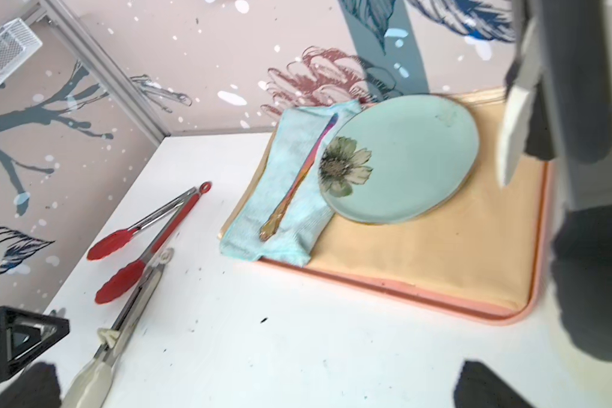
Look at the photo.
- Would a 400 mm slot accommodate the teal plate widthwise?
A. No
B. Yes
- B
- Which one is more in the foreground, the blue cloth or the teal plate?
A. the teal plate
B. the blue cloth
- A
